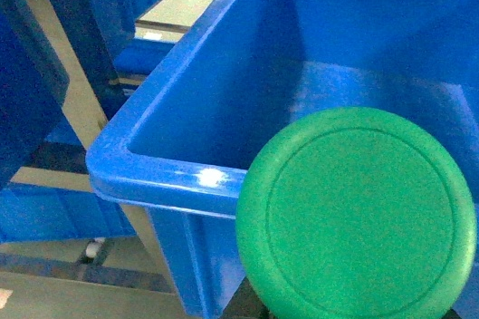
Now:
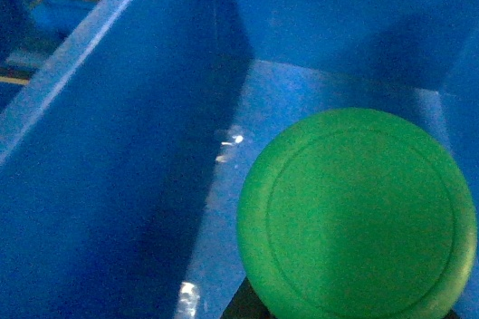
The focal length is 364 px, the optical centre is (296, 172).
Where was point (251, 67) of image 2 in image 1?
[305, 67]
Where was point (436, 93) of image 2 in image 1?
[460, 86]
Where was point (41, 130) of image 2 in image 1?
[213, 37]
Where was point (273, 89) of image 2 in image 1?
[324, 81]
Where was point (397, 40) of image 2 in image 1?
[424, 41]
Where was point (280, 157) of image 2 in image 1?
moved
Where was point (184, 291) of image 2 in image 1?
hidden
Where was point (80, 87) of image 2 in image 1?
[226, 23]
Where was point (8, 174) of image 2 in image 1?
[202, 51]
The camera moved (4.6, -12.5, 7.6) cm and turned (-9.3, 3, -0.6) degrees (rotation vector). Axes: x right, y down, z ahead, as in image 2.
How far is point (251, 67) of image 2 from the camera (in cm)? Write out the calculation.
Match in image 1: (305, 67)
Lens distortion: small
Without the rotation = (305, 67) rotated by (9.3, -3, 0.6) degrees = (287, -1)
Parallax in y = -1 - 67 = -68 px
Pixels from centre = -1 - 172 = -173 px
Depth = (focal length × move down - pixels from centre × move ahead) / parallax = (364 × (-12.5) - (-173) × 7.6) / (-68) = (-4550 - (-1314.8)) / (-68) = -3235.2 / (-68) = 47.6 cm
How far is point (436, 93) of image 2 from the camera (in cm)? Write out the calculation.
Match in image 1: (460, 86)
Lens distortion: small
Without the rotation = (460, 86) rotated by (9.3, -3, 0.6) degrees = (447, 25)
Parallax in y = 25 - 93 = -68 px
Pixels from centre = 25 - 172 = -147 px
Depth = (focal length × move down - pixels from centre × move ahead) / parallax = (364 × (-12.5) - (-147) × 7.6) / (-68) = (-4550 - (-1117.2)) / (-68) = -3432.8 / (-68) = 50.5 cm
